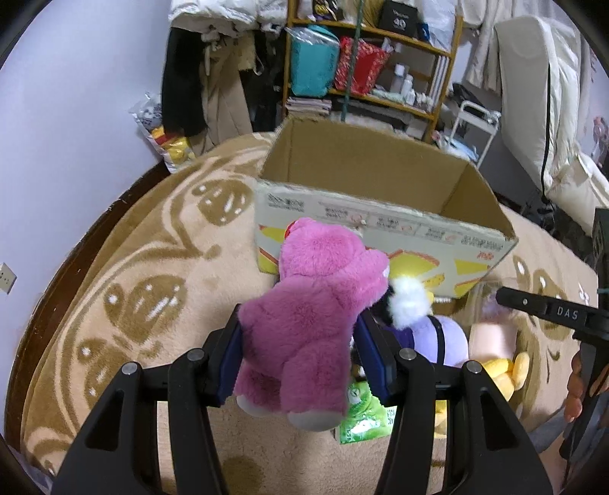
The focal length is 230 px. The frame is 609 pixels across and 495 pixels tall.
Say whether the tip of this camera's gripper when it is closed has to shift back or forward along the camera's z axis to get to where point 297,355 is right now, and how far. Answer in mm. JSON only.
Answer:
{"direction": "back", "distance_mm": 40}

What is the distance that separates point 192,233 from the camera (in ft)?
0.92

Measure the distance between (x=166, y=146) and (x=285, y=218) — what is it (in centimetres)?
98.9

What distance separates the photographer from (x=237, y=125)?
0.93m

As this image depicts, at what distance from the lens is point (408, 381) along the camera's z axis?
6.2 centimetres

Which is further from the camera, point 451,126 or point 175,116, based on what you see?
point 451,126

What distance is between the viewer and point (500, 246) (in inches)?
6.20

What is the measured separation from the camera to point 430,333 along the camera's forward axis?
0.17 meters

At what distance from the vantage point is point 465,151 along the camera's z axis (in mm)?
768

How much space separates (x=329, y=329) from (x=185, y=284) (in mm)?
195

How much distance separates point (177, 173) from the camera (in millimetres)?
403

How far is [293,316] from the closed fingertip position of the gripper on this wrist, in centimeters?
3.6

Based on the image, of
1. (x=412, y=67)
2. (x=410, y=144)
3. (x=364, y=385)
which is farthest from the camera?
(x=412, y=67)

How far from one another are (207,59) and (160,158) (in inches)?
23.26

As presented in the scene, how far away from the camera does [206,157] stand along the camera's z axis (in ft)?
1.42

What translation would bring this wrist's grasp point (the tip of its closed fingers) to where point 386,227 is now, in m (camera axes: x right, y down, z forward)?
(0.062, -0.050, 0.033)

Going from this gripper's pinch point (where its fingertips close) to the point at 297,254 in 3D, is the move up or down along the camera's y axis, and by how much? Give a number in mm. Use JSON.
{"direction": "up", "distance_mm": 32}

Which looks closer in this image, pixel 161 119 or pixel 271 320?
pixel 271 320

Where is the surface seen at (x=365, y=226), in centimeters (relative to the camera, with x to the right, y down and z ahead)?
(4.7, -1.6, 16.5)

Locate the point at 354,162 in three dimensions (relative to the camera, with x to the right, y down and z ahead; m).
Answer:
(0.067, -0.108, 0.275)

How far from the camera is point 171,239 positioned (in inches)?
10.71

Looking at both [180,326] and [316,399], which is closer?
[316,399]

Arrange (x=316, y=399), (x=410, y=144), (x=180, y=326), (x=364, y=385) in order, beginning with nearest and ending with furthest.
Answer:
(x=316, y=399) → (x=364, y=385) → (x=180, y=326) → (x=410, y=144)

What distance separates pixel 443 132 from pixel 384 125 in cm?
28.4

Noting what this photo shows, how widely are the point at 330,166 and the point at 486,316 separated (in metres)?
0.28

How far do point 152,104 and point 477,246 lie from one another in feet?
3.74

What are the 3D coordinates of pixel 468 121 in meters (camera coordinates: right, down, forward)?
(0.648, -0.494, 0.636)
